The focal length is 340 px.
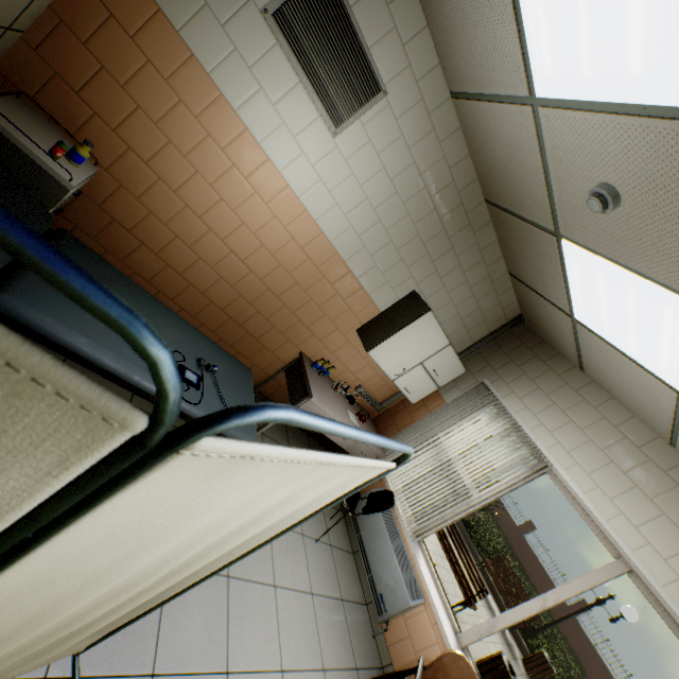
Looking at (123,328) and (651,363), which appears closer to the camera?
(123,328)

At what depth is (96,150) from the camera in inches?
93.8

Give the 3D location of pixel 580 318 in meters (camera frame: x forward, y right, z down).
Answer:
(3.04, 2.16, -0.19)

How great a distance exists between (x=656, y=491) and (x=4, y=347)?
165 inches

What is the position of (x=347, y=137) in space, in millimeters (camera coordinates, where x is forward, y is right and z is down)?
(2719, 64, -1619)

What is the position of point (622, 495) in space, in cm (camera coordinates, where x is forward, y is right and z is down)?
(302, 251, 139)

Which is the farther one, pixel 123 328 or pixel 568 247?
pixel 568 247

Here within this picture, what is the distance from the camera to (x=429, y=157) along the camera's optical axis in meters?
2.97

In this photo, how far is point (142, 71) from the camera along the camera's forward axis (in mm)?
2203

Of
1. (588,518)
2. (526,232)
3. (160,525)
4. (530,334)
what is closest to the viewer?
(160,525)

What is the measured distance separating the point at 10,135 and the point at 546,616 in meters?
25.2

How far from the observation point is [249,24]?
7.20 ft

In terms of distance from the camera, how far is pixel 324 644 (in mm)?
2754

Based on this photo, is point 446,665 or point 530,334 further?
point 530,334

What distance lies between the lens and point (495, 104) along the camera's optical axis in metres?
2.26

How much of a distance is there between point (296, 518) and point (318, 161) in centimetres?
265

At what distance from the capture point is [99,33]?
2.06m

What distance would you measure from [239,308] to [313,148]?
5.26 ft

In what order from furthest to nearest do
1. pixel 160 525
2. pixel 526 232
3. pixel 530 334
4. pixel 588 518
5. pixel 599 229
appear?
pixel 530 334 > pixel 588 518 > pixel 526 232 > pixel 599 229 > pixel 160 525

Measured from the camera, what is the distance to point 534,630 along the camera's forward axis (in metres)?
10.7

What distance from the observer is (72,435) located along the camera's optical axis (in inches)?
13.8

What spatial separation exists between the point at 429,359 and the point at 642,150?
103 inches

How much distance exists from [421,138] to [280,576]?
383 centimetres
